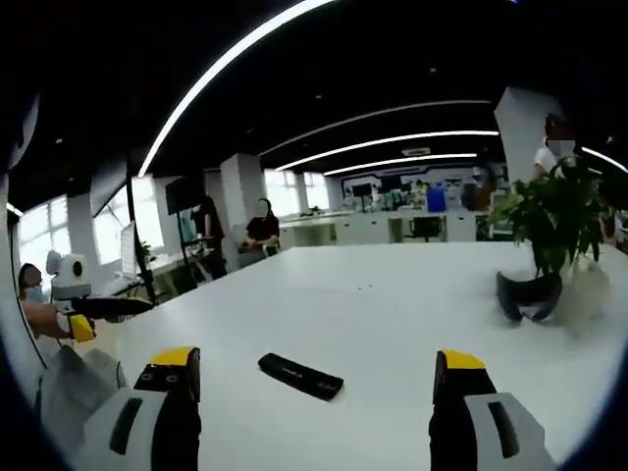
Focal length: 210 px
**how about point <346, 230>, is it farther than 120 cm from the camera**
Yep

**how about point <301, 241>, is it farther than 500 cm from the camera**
Nope

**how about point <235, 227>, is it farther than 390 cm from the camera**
Nope

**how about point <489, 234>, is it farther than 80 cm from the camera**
Yep

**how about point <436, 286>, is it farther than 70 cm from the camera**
Nope

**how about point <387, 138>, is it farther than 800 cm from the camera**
Nope

